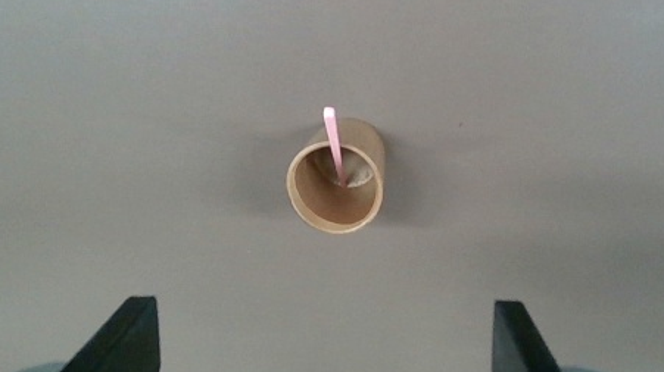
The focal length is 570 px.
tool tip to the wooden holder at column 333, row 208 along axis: 37.0 centimetres
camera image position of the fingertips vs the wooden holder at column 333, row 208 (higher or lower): lower
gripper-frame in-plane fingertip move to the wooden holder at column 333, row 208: 1.9 centimetres to the left; 7.9 centimetres down
